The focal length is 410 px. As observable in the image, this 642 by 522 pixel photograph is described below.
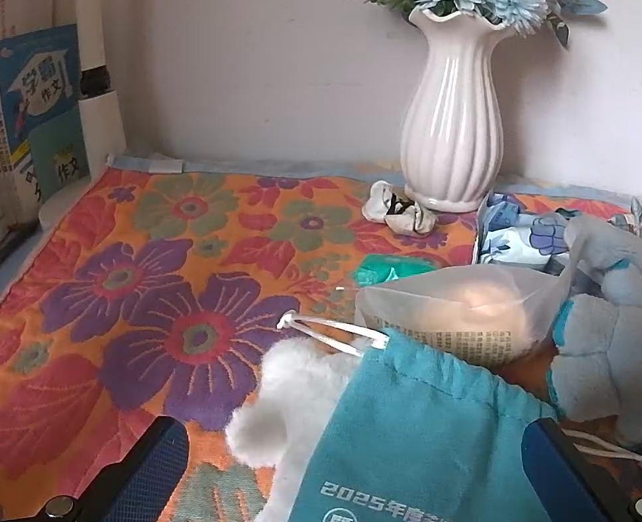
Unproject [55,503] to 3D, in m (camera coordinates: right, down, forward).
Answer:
(-0.058, 0.049, 0.061)

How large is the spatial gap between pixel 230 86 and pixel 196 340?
325mm

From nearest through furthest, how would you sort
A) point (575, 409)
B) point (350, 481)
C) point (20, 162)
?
point (350, 481)
point (575, 409)
point (20, 162)

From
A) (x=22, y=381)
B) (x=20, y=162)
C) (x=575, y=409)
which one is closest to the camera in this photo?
(x=575, y=409)

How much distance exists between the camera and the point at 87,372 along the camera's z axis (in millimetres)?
189

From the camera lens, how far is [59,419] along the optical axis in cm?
16.2

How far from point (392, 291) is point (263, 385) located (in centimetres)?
6.2

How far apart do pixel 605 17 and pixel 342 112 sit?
341 mm

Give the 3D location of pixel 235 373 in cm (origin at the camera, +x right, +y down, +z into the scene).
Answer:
(-4.3, 5.5, 19.2)

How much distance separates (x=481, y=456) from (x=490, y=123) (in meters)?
0.271

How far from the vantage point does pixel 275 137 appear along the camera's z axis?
0.454 m

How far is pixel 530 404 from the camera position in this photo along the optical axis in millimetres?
129

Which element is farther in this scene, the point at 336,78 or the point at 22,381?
the point at 336,78

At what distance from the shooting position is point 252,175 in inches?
15.49

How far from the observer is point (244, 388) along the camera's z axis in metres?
0.184

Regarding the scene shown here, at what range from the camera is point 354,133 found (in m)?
0.444

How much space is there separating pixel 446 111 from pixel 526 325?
21.1 cm

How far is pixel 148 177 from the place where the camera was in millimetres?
376

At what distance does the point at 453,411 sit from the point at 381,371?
0.092ft

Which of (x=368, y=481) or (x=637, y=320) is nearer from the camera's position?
(x=368, y=481)

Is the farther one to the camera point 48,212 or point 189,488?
point 48,212

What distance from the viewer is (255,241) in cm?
29.8

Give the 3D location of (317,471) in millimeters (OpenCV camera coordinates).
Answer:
(-2, 60, 106)
